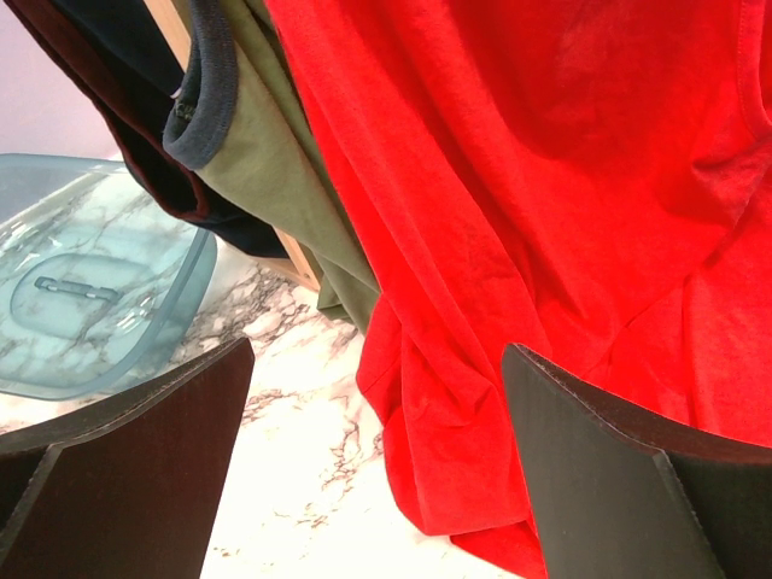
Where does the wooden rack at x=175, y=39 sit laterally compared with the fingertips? That's 11 cm left.
